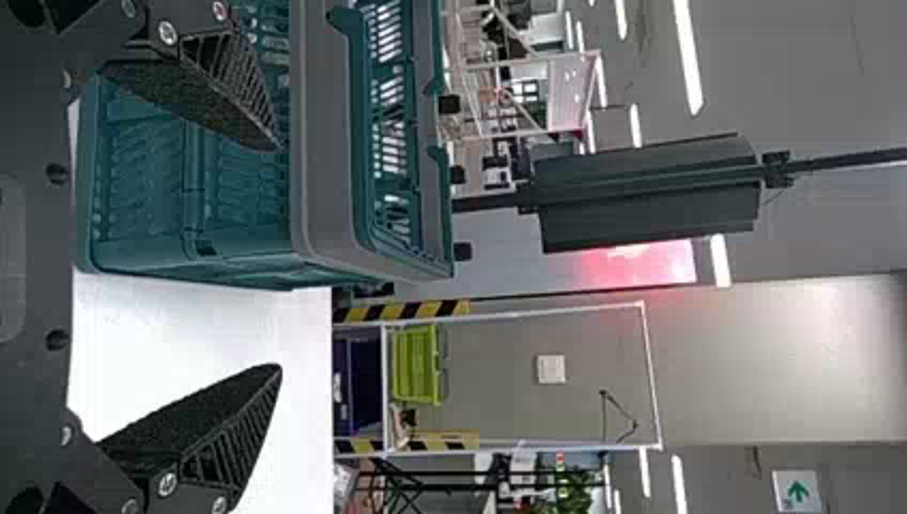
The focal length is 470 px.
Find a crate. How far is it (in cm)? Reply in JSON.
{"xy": [197, 215], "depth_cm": 32.0}
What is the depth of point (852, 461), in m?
2.595
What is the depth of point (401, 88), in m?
0.655
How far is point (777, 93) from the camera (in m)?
3.024
